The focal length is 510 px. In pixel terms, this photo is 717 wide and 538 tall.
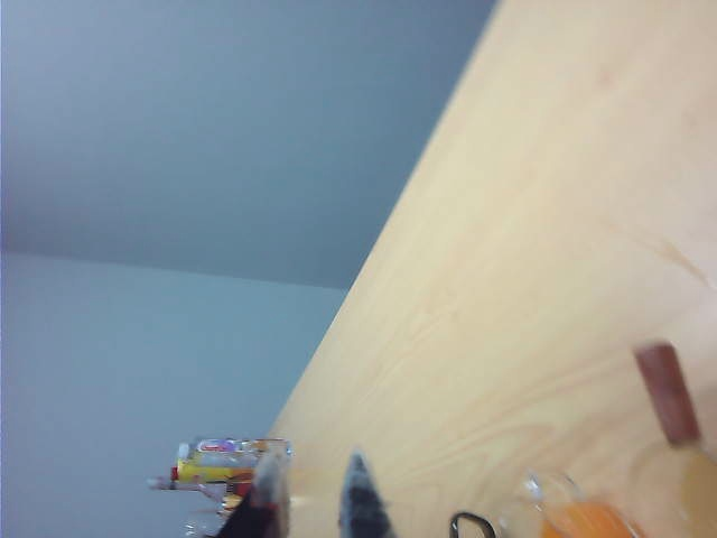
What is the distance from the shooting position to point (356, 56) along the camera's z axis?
5.205ft

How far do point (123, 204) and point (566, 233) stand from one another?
6.437 feet

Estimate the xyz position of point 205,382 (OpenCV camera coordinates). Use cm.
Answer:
(-71.1, 51.4, 227.9)

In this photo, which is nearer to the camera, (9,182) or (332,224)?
(9,182)

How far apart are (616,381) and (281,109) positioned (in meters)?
1.576

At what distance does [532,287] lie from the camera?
1.338ft

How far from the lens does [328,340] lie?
96.4 cm

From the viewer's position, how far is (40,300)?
2.177 m

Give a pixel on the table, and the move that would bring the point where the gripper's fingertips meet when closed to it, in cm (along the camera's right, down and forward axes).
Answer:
(538, 224), offset (14.8, -7.1, 31.4)

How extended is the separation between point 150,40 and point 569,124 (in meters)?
1.402

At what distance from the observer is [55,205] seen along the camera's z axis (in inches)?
76.69

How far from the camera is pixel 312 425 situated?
1.002m

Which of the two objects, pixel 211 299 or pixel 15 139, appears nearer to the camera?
pixel 15 139

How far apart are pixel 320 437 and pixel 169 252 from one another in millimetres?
1636

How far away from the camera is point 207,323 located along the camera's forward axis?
8.051 ft

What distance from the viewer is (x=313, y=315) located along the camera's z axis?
274.3 centimetres

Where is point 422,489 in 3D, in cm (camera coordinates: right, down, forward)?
(6.2, 23.5, 54.3)

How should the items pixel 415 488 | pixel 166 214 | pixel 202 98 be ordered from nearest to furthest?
1. pixel 415 488
2. pixel 202 98
3. pixel 166 214
